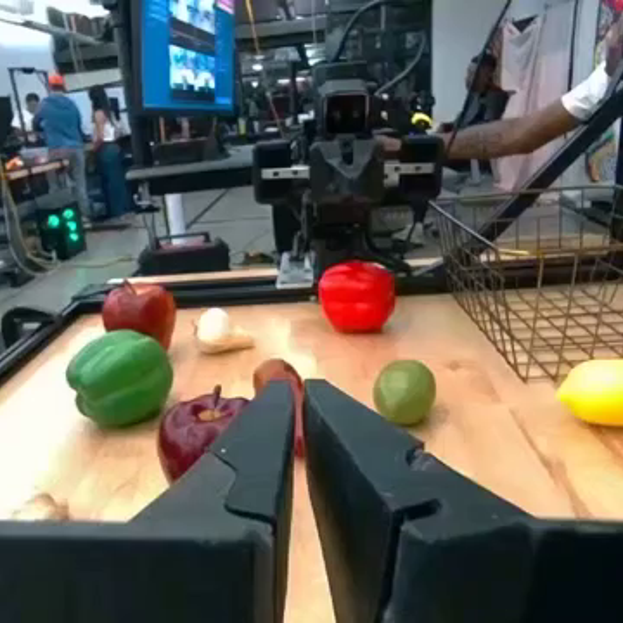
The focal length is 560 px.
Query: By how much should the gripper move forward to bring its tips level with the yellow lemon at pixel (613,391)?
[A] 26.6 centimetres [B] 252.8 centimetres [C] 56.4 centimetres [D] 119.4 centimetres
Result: A
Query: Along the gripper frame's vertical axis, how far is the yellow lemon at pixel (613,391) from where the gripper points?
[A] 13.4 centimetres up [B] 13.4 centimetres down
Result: B
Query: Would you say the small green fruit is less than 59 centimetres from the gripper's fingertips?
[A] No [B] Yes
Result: B
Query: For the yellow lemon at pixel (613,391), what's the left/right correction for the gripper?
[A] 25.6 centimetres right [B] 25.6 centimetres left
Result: A
